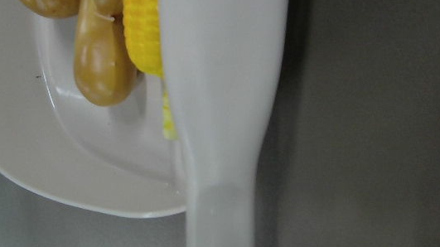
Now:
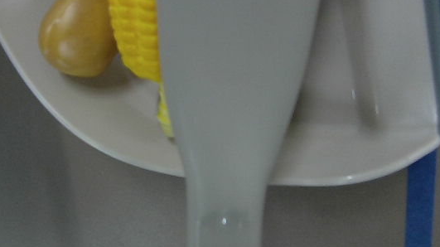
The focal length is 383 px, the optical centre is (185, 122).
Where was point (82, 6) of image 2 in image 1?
moved
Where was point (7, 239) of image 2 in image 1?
out of view
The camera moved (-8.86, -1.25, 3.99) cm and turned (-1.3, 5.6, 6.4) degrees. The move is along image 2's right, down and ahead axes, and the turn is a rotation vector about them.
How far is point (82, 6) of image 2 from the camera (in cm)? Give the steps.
Same point in image 1: it moved, so can't triangulate
Estimated depth ≈ 17.1 cm
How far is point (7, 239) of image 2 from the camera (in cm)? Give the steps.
Same point in image 1: out of view, so can't triangulate
Estimated depth ≈ 38.5 cm
